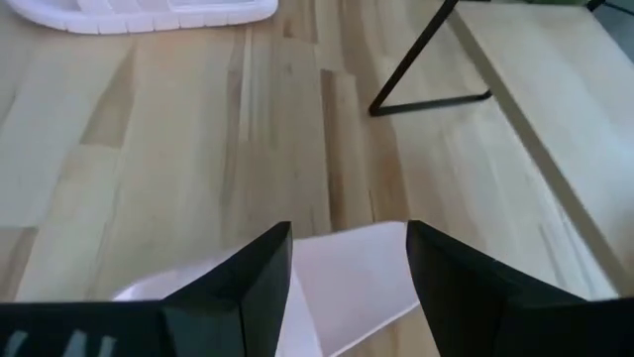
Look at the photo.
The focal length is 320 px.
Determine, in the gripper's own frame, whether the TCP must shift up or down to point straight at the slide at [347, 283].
down

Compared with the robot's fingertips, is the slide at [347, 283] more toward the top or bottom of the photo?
bottom

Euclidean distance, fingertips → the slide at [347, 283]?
15.9 cm

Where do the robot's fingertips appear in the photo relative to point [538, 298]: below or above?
above

